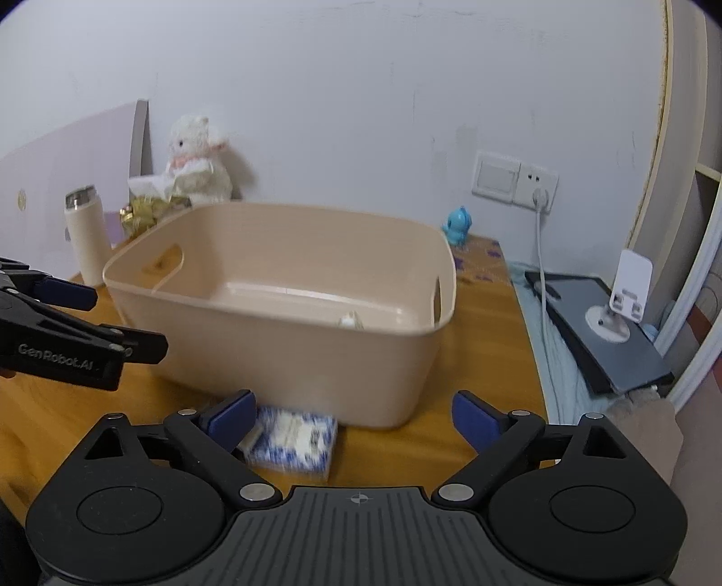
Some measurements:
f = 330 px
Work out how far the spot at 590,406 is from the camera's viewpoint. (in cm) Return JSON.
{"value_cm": 41.5}
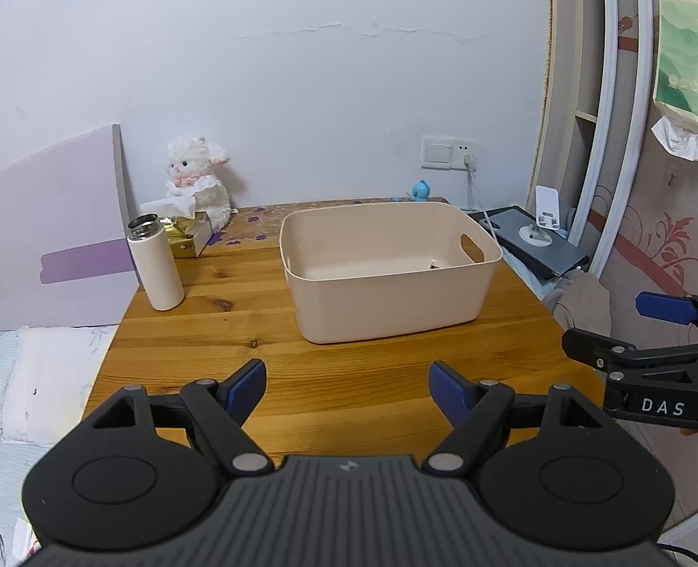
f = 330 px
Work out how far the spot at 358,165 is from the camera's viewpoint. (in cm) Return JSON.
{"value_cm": 83.3}
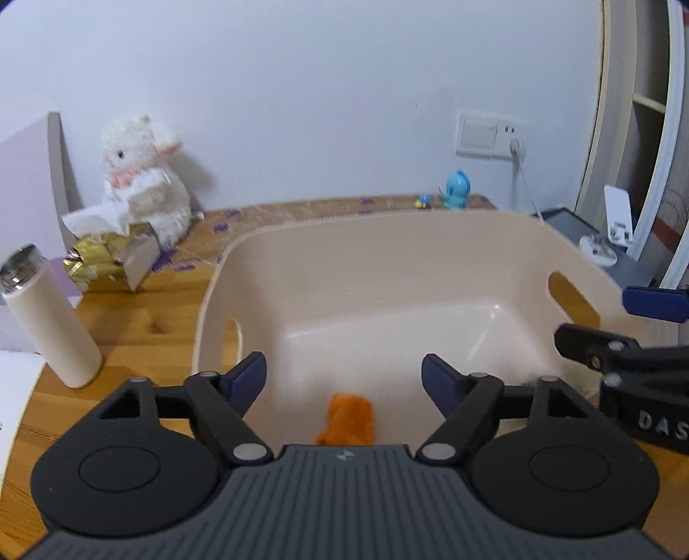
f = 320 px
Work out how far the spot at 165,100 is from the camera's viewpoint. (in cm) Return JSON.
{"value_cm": 43.4}
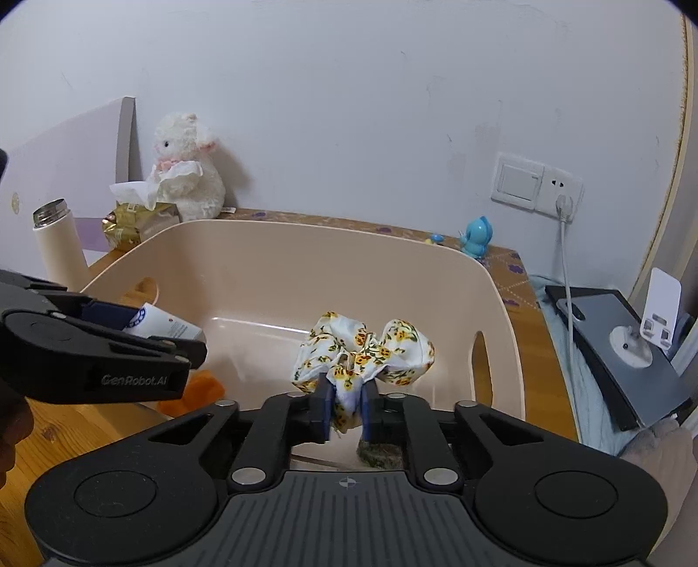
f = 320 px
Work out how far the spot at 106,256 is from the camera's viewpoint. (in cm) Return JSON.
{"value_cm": 48.5}
